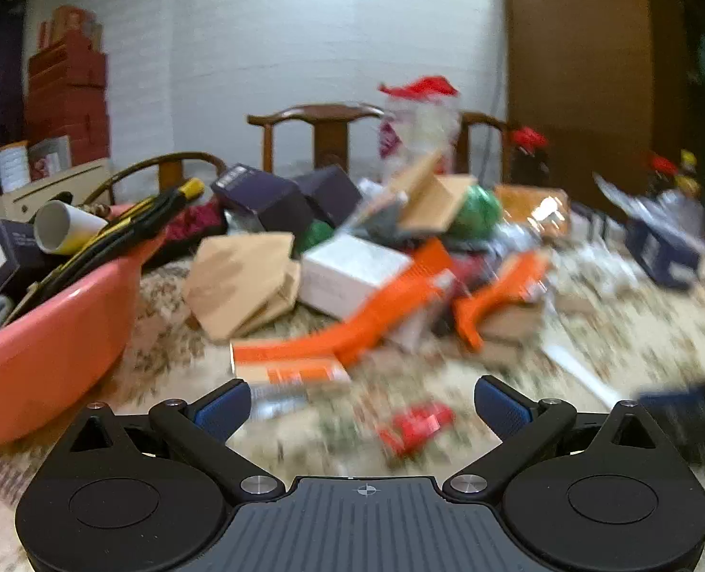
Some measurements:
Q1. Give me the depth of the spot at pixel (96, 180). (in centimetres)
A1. 116.1 centimetres

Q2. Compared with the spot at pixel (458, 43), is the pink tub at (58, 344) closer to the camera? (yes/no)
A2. Yes

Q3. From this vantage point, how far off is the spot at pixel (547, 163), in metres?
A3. 0.501 metres

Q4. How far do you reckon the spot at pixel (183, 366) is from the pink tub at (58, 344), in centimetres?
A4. 11.4 centimetres

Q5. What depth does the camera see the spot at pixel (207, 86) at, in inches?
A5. 48.1 inches

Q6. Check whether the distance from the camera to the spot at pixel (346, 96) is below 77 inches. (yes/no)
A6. Yes

